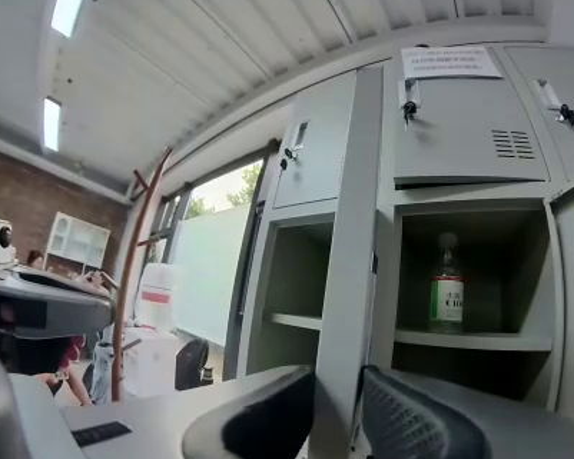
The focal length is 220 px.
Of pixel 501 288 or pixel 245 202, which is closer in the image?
pixel 501 288

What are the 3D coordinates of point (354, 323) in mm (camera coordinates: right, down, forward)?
(31, 46, 95)

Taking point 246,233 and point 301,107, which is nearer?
point 301,107

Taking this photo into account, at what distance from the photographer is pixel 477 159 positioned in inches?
10.16

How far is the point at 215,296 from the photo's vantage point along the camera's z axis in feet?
6.443

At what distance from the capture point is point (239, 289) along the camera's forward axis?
163.1 cm

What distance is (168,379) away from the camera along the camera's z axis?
1382 mm

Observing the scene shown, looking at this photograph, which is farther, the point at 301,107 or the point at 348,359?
the point at 301,107

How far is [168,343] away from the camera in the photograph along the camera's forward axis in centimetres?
142.2

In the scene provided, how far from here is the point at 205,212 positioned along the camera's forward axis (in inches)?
104.86

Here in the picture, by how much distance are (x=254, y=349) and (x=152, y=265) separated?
4.651 ft

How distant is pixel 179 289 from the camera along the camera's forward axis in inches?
60.97

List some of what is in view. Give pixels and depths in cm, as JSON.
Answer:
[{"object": "door", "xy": [324, 150], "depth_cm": 50.5}, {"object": "green bottle", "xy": [447, 286], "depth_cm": 31.8}]

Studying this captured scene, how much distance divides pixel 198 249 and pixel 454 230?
2473mm

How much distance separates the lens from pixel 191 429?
0.143ft

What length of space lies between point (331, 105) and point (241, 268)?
135.8 cm

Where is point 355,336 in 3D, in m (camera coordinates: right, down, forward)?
(0.032, 0.052, 0.092)

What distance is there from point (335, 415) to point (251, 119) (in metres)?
2.209
